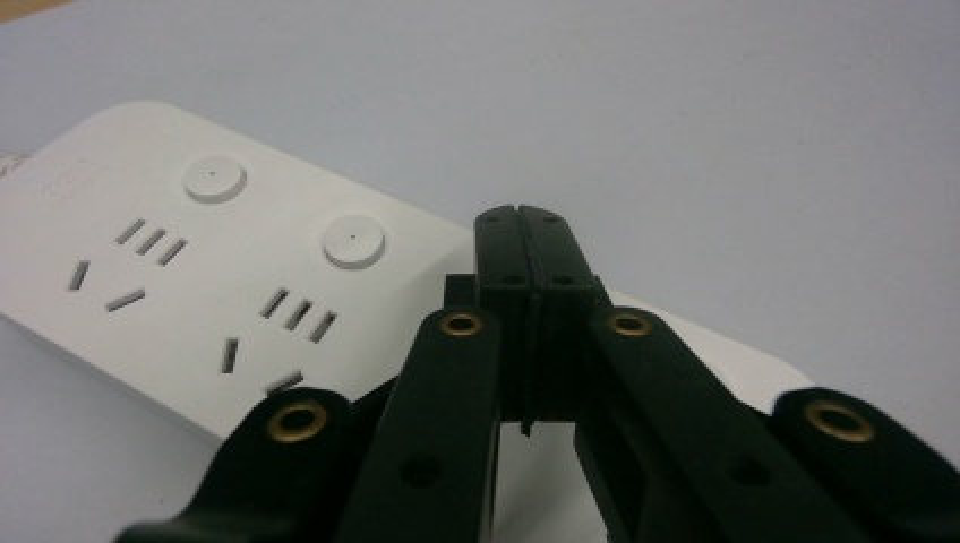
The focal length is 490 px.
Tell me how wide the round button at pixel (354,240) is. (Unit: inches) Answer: 0.6 inches
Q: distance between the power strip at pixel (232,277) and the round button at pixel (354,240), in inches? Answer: 1.1 inches
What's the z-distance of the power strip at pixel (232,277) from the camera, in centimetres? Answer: 11.4 centimetres
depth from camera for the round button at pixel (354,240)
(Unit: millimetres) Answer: 120 millimetres
